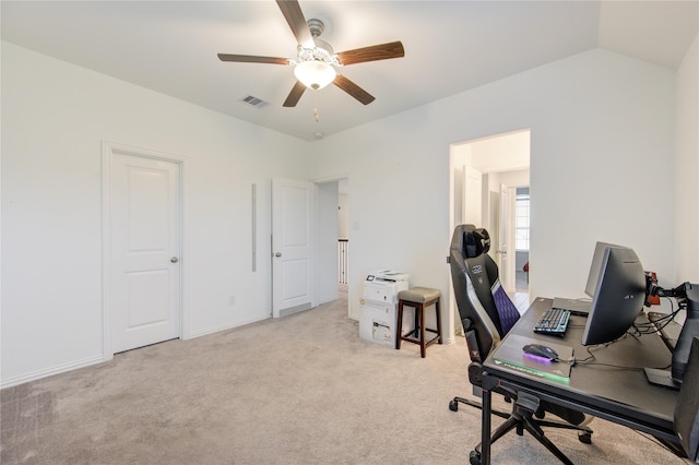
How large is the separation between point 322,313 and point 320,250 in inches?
42.4

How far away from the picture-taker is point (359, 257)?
4090mm

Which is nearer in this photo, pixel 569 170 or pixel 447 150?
pixel 569 170

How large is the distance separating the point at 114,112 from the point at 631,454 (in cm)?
479

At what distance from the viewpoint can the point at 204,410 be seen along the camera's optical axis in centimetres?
207

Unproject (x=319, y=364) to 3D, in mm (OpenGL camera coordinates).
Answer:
(-285, -1251, -2777)

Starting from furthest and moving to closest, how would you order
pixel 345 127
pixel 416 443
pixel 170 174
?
pixel 345 127 > pixel 170 174 > pixel 416 443

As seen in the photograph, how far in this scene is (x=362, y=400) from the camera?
2188 mm

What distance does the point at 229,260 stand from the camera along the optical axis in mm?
3828

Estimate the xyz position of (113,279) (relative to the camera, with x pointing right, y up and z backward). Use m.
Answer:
(-2.37, -0.48, -2.93)

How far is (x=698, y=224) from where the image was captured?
160cm

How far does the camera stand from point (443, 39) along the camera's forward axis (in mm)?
2242

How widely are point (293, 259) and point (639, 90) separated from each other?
13.3 feet

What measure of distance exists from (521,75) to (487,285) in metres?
2.11

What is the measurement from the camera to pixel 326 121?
12.9 ft

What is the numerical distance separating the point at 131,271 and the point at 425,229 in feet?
10.7

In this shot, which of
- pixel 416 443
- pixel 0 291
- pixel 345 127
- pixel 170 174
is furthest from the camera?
pixel 345 127

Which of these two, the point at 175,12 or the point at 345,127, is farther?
the point at 345,127

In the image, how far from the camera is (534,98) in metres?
2.68

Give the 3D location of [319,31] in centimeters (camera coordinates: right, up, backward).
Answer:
(-21, 143, -208)

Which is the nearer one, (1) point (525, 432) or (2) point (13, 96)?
(1) point (525, 432)

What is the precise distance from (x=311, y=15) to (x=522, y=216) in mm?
8367

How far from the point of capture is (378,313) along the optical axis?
3260mm
